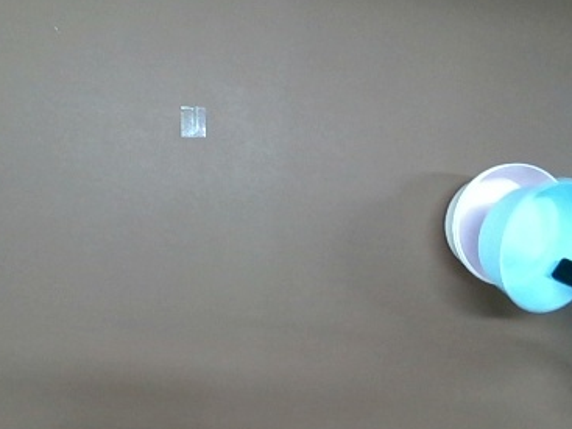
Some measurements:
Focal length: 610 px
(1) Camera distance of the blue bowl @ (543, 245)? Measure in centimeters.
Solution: 59.1 cm
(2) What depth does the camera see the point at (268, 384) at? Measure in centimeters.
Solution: 61.0 cm
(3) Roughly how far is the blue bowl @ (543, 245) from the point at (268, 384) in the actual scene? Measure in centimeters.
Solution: 29.7 cm
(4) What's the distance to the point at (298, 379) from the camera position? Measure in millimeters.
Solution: 615 mm
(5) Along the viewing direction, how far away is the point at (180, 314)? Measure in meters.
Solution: 0.598 m
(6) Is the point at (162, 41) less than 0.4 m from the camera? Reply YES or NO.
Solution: NO
